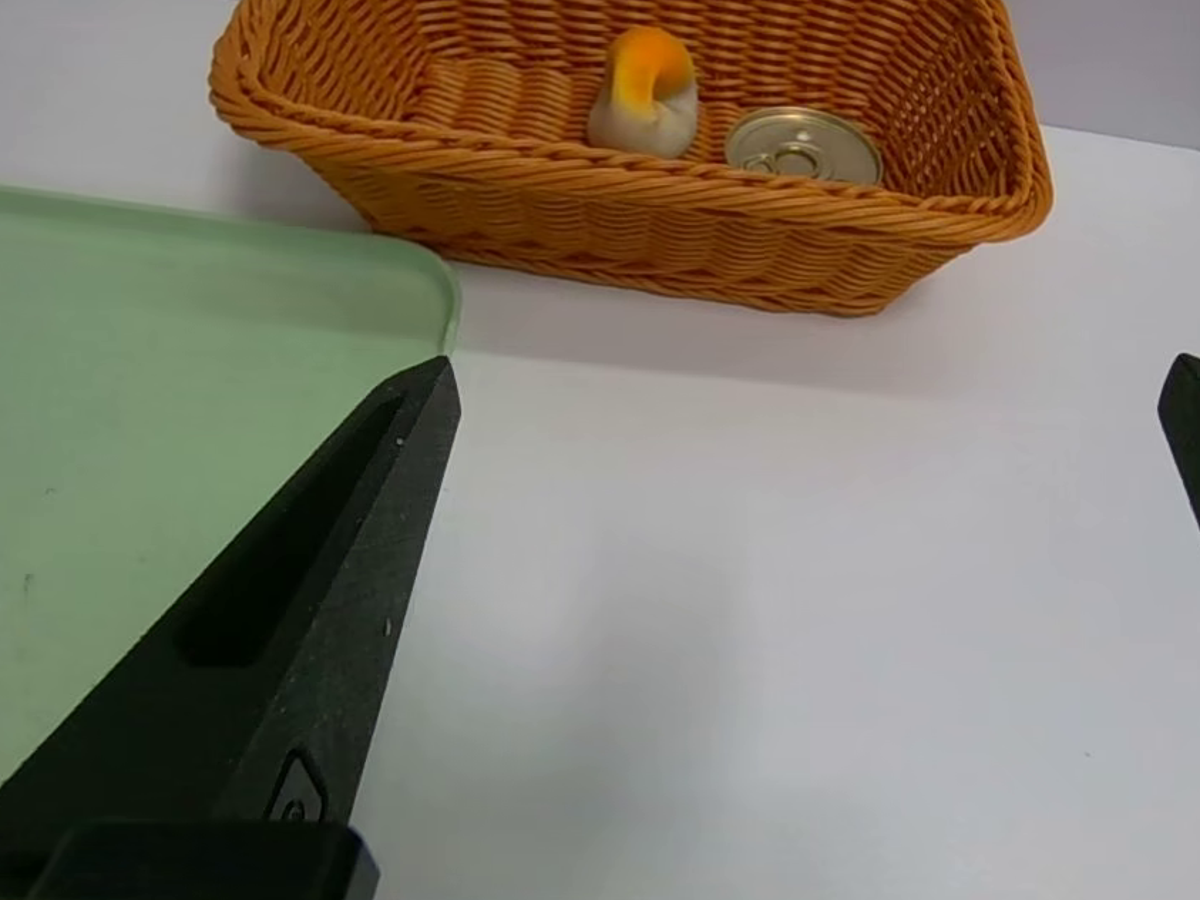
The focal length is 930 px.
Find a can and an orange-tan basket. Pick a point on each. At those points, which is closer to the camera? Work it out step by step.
Can: at (792, 140), depth ≈ 39.2 cm
Orange-tan basket: at (430, 19), depth ≈ 43.3 cm
Depths: 39.2 < 43.3
Closer to the camera: can
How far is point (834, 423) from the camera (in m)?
0.371
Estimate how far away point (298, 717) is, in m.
0.079
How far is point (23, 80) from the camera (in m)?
0.411
